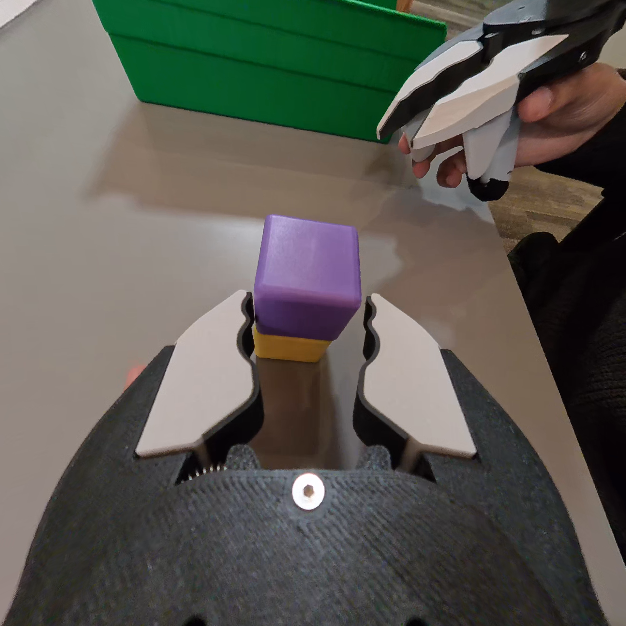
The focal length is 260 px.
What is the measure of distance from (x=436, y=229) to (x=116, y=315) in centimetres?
27.2

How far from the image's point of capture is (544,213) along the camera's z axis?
1.56 m

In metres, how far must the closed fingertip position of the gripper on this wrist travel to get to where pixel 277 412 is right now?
0.07

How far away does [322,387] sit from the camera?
0.549 feet

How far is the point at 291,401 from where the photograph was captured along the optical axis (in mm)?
160

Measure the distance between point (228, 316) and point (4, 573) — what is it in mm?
143

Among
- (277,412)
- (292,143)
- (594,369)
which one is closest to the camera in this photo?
(277,412)

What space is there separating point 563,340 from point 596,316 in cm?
3.0

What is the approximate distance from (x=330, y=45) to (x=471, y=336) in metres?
0.27

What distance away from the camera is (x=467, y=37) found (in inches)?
7.32

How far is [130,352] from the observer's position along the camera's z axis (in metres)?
0.16

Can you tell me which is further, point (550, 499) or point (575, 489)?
point (575, 489)

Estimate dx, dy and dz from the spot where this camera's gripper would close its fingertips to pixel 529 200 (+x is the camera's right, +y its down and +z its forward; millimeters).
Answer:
(1312, -672, 1449)

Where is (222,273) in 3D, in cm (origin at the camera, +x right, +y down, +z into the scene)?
(-6.6, -2.9, 19.2)

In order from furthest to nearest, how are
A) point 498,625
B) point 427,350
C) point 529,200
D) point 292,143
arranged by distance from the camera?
1. point 529,200
2. point 292,143
3. point 427,350
4. point 498,625

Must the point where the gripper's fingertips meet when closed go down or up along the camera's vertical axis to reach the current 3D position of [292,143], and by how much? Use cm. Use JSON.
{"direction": "up", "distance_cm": 16.8}

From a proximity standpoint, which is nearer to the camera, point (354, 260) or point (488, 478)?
point (488, 478)

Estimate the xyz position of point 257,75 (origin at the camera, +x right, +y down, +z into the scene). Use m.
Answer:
(-0.051, -0.217, 0.241)

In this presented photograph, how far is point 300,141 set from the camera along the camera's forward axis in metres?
0.28

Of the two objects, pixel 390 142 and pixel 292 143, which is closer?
pixel 292 143

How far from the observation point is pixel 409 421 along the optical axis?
6.7 cm

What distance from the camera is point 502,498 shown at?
0.173ft

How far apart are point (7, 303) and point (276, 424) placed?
17.6 centimetres

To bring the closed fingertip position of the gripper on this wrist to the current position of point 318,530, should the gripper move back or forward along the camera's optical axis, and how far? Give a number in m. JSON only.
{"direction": "back", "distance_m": 0.099}

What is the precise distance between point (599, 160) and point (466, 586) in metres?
0.36

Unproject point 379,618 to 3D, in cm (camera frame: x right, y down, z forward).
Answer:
(0.9, 4.3, 3.7)

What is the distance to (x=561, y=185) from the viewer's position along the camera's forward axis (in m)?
1.75
